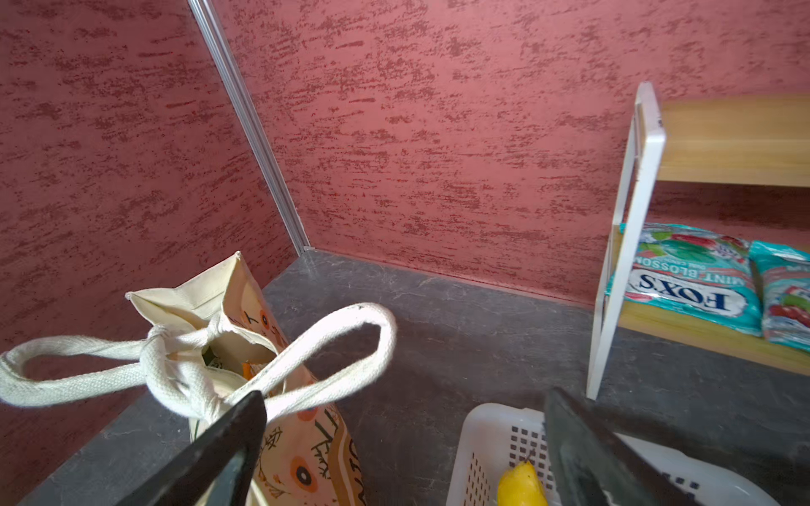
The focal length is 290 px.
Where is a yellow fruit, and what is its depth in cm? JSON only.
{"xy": [522, 485], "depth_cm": 29.1}
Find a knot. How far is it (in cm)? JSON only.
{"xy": [176, 363], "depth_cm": 22.1}
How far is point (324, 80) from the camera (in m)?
0.581
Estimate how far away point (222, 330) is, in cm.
26.6
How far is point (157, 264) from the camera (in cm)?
61.6
